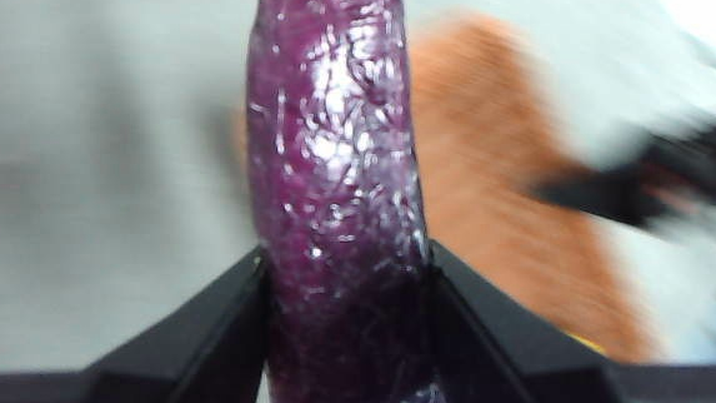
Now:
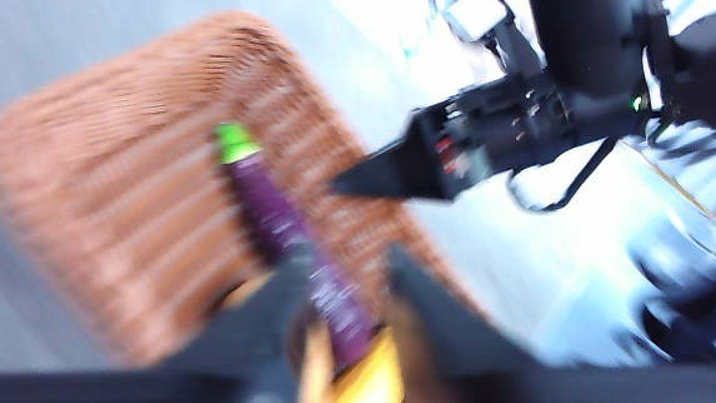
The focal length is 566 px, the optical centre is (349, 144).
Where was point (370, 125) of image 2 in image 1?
[574, 17]
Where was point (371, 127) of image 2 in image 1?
[576, 19]
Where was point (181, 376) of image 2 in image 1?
on the gripper
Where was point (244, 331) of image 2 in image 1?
on the gripper
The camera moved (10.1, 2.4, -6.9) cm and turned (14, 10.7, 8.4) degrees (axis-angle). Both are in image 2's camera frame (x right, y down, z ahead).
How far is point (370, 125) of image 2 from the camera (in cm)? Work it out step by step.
Same point in image 1: (574, 17)
Lens distortion: small
With the camera's turn undone = (574, 17) rotated by (-14, -10.7, -8.4) degrees = (445, 139)
Parallax in x = 445 − 370 = 75 px
Pixels from centre = 445 − 349 = 96 px
Depth = (focal length × move right − pixels from centre × move ahead) / parallax = (566 × 10.1 − 96 × (-6.9)) / 75 = (5716.6 − (-662.4)) / 75 = 6379 / 75 = 85.1 cm
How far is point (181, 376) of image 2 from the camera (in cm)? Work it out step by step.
Same point in image 1: it moves with the camera, so can't triangulate
Estimated depth ≈ 5.7 cm
